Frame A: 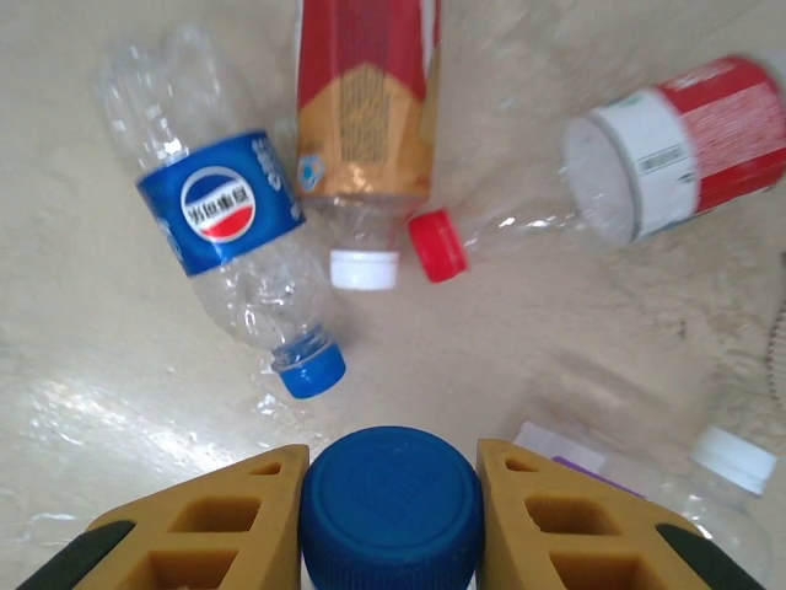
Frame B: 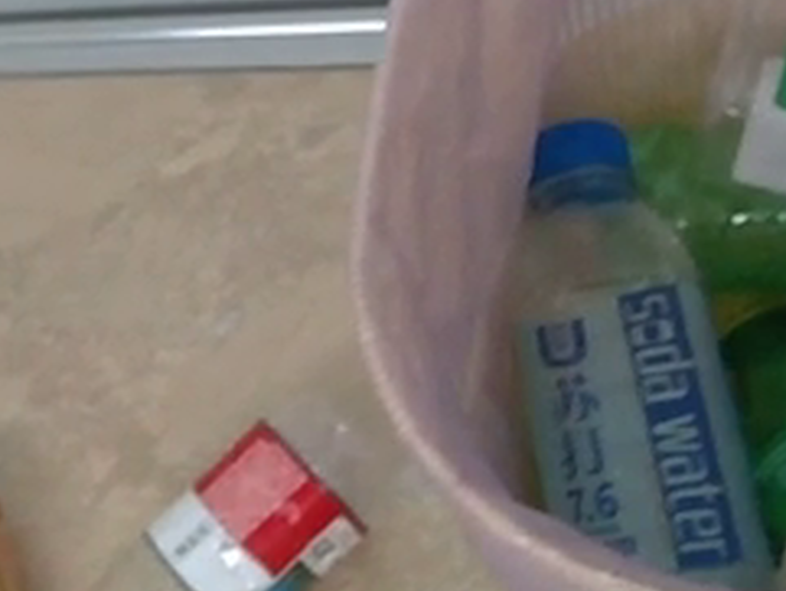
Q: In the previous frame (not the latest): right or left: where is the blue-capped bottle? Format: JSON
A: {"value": "left"}
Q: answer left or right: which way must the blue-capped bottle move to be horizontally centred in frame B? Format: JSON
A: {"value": "left"}
